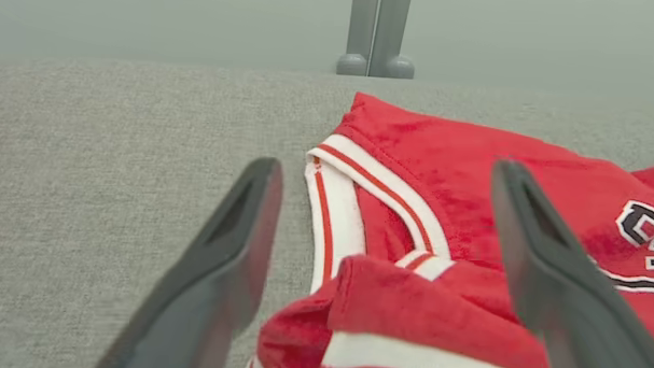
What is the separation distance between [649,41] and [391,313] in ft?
2.410

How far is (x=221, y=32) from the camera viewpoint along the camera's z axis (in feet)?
2.155

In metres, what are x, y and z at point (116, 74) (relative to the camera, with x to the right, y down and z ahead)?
(-0.137, -0.072, 0.349)

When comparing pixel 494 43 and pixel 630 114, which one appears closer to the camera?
pixel 630 114

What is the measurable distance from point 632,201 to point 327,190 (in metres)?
0.145

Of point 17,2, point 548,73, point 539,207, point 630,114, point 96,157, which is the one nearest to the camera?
point 539,207

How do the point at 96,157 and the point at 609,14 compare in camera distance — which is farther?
the point at 609,14

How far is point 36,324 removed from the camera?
0.647 ft

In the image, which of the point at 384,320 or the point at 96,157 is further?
the point at 96,157

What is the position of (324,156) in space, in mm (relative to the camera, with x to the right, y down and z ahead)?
(-1, -14, 261)

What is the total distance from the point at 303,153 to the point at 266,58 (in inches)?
16.77

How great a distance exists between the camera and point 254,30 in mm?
657

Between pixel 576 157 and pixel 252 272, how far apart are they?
9.03 inches

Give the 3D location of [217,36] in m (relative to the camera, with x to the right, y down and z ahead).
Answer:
(-0.138, -0.187, 0.659)

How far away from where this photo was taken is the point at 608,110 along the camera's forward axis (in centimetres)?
38.2

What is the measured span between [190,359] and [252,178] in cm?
3.8

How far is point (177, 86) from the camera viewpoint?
0.344m

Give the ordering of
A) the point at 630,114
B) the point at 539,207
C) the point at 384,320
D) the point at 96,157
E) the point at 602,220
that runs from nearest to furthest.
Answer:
the point at 539,207 < the point at 384,320 < the point at 602,220 < the point at 96,157 < the point at 630,114

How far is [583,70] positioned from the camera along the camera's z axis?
0.717m

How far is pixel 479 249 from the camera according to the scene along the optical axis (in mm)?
224

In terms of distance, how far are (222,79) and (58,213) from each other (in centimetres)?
15.7

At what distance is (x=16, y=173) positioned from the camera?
10.08 inches

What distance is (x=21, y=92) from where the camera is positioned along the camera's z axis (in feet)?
1.042
